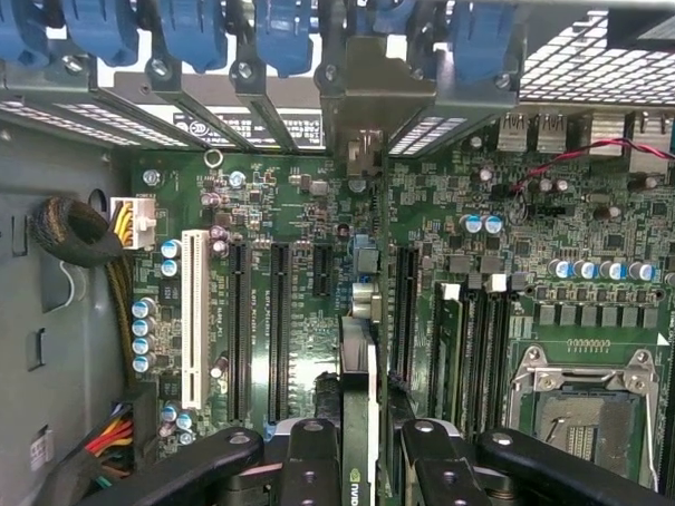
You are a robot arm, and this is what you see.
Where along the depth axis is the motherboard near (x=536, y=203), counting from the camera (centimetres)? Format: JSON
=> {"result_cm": 21.5}
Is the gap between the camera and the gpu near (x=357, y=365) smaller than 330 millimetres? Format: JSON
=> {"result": true}
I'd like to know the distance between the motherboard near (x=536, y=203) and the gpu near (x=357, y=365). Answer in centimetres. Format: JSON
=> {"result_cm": 13.3}
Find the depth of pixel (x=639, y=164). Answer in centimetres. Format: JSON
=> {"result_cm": 18.5}
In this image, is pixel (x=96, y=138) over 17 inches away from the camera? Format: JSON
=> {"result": false}
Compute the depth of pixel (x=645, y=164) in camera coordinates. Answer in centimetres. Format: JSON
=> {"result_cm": 18.6}
